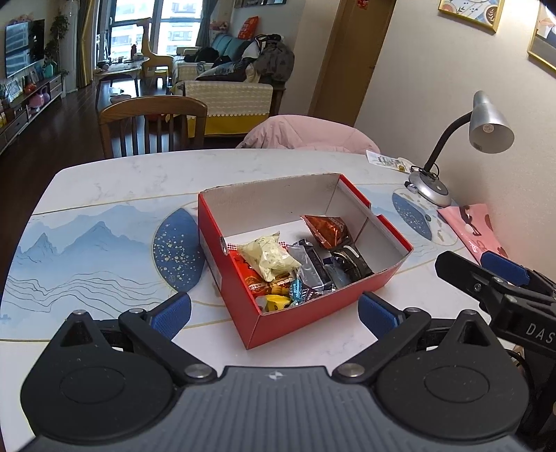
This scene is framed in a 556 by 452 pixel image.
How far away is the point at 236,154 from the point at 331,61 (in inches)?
75.14

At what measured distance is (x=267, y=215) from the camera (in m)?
0.478

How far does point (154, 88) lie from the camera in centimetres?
336.0

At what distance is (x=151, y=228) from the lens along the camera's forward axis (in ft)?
1.449

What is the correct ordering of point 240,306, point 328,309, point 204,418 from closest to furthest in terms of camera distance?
point 204,418 < point 240,306 < point 328,309

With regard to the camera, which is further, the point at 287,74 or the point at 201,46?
the point at 201,46

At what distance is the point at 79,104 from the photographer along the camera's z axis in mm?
2609

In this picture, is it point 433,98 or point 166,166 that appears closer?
point 166,166

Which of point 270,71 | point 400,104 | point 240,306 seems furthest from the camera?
point 270,71

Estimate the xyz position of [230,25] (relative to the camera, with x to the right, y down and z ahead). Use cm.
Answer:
(-73.5, -341.3, 326.3)

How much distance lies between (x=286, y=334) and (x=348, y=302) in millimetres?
109

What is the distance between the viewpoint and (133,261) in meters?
0.383

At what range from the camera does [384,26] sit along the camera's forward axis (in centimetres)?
178.1

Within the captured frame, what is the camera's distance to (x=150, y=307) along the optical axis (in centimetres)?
33.7

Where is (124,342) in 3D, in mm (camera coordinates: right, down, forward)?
(-58, 43, 82)

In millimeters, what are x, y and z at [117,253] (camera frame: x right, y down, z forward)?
(-267, 38, 384)

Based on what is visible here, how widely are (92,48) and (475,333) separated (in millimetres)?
5171

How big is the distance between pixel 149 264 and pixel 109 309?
0.338 ft

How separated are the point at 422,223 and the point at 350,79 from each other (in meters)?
2.093

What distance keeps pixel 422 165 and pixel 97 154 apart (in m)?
2.410

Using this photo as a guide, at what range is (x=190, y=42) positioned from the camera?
3.583m

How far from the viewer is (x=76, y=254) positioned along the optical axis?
0.358 m

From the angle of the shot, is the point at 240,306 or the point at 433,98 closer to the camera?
the point at 240,306
